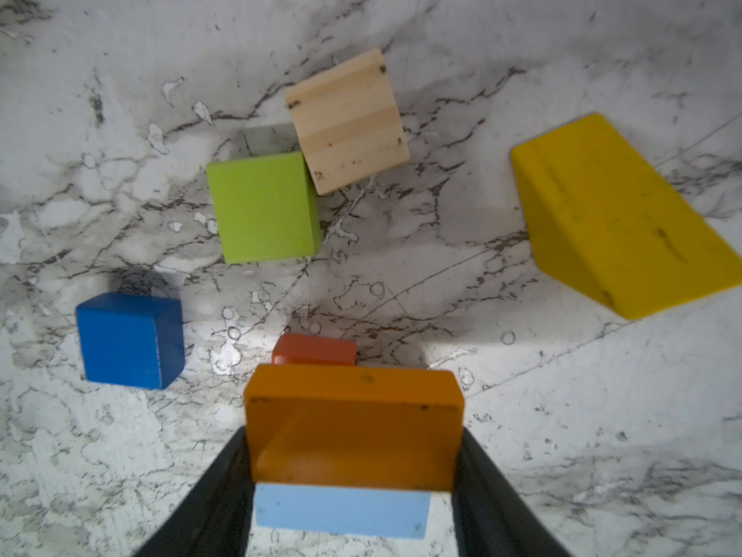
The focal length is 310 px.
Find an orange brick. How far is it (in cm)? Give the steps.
Location: (344, 426)
Endpoints: (246, 421), (462, 431)
Apparent size = √((462 − 246)² + (431 − 421)²) = 216 px
Real size ≈ 5.7 cm
Depth = focal length × real size / apparent size = 310 × 5.7 / 216 = 8.2 cm
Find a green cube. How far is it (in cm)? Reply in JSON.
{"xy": [261, 188], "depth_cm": 9.5}
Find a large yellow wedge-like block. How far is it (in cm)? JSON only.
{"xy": [623, 240], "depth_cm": 8.0}
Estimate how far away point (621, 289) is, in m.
0.08
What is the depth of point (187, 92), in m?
0.10
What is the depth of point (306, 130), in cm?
9.1
